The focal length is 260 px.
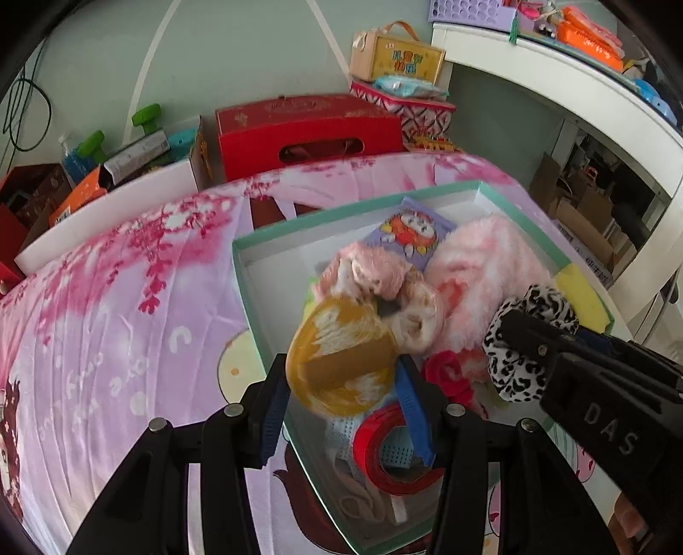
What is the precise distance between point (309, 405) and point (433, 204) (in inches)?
9.65

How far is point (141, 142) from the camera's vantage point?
28.1cm

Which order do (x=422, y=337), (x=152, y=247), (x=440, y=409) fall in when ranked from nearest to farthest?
(x=440, y=409) < (x=422, y=337) < (x=152, y=247)

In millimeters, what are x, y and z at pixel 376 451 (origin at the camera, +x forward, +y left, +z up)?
(106, -17, -74)

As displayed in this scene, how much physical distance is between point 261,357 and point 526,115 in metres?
1.403

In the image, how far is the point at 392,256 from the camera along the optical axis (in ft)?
0.480

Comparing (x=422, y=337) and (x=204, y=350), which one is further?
(x=204, y=350)

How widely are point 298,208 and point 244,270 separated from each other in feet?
0.314

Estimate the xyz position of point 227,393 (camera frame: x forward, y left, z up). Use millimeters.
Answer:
(151, 73, -65)

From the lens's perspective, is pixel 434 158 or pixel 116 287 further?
pixel 434 158

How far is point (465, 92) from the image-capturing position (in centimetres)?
62.7

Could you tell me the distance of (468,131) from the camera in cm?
77.5

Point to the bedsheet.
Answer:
(107, 299)

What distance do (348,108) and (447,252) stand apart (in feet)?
1.348

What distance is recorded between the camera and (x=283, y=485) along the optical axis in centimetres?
11.9

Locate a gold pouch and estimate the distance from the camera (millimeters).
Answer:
[340,357], 107 millimeters

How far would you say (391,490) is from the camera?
10.4cm

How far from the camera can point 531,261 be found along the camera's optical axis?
0.469 feet

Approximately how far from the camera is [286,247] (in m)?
0.223
